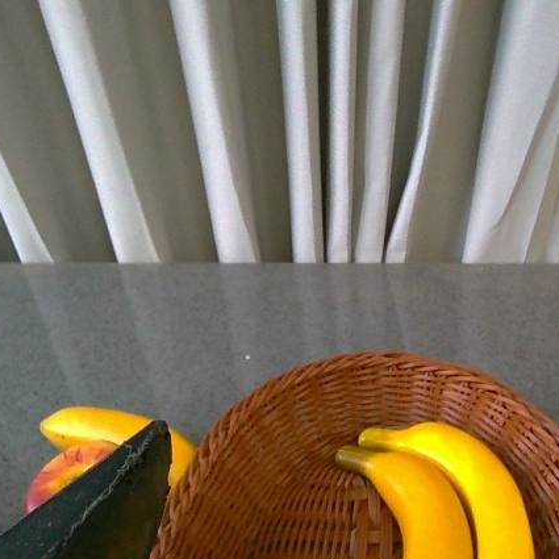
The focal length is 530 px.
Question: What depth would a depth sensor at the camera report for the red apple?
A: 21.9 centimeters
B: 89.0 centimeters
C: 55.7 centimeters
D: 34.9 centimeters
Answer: D

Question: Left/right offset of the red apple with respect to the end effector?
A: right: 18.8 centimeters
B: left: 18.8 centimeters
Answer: B

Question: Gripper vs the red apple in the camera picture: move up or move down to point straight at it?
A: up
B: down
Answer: B

